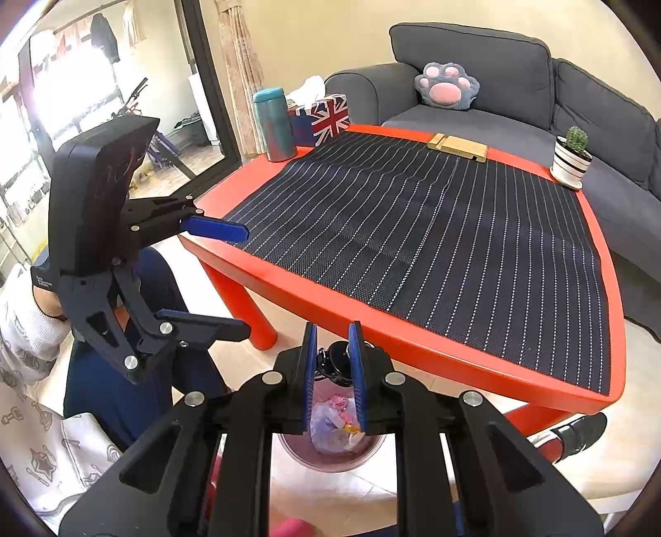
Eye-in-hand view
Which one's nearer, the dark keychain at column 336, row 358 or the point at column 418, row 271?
the dark keychain at column 336, row 358
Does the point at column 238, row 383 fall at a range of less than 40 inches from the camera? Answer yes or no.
yes
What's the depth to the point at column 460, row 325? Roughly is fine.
about 8 inches
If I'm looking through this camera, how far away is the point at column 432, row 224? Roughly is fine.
about 12 inches
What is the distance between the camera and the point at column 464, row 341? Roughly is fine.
about 8 inches
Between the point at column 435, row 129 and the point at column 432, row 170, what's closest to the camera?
the point at column 432, row 170
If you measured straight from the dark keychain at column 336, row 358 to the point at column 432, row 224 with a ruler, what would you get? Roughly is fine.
about 10 inches
